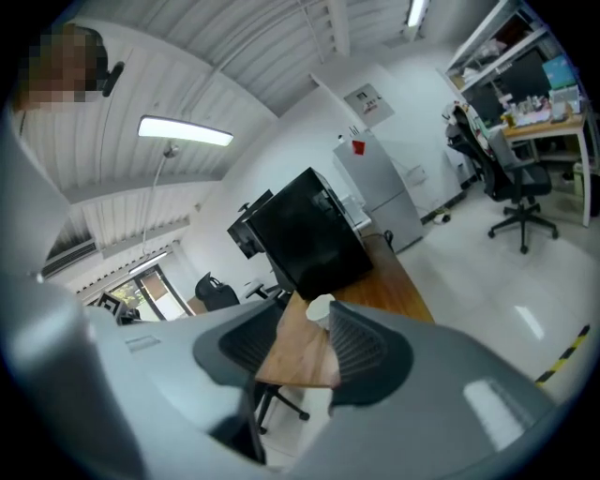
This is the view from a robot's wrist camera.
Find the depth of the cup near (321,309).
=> Estimated at 1.5 feet.
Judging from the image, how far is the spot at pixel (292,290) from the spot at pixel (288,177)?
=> Around 5.8 feet.
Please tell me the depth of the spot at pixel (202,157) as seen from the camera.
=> I'd say 6.6 feet.
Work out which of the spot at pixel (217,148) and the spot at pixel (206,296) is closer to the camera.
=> It looks like the spot at pixel (206,296) is nearer.
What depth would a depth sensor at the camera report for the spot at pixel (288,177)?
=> 7.4 feet or so.
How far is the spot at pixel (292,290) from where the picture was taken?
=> About 4.2 feet from the camera.
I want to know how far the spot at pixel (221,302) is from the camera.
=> About 2.9 feet.
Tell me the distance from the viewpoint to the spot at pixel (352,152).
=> It's roughly 4.6 feet from the lens.
